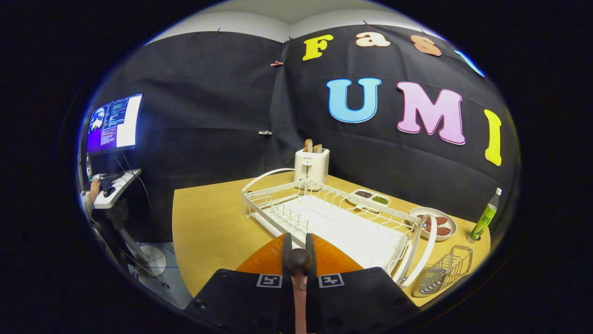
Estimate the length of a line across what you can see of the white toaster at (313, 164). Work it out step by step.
True size: about 13.0 cm
Opposite edges: (294, 163), (328, 166)
Size in pixels = sqrt((328 - 294)^2 + (166 - 163)^2) = 34 px
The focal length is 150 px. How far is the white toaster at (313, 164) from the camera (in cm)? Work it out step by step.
Distance from the camera = focal length * true size / size in pixels = 150 * 13.0 / 34 = 57.4 cm
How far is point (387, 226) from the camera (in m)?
0.356
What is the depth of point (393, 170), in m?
0.633
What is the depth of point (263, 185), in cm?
64.2
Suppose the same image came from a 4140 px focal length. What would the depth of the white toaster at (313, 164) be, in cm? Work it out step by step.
Distance from the camera = focal length * true size / size in pixels = 4140 * 13.0 / 34 = 1582.9 cm
